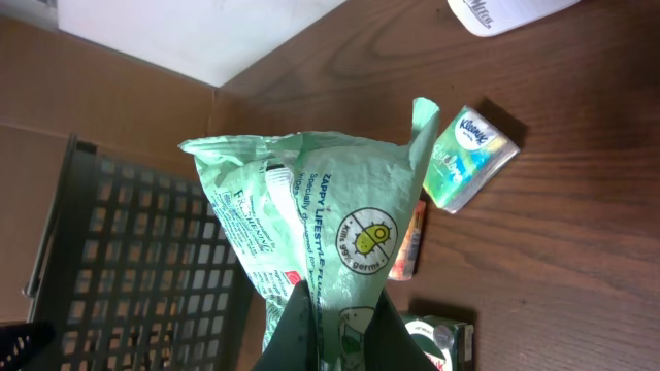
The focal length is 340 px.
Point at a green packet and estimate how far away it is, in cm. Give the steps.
Location: (472, 148)
Endpoints: (428, 192), (493, 127)
Size in pixels = √((493 − 428)² + (192 − 127)²) = 92 px
True size ≈ 7.1 cm
Distance = focal length × true size ÷ size in pixels = 340 × 7.1 ÷ 92 = 26.2 cm
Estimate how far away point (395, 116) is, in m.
0.367
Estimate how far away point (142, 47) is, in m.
0.758
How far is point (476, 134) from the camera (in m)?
0.255
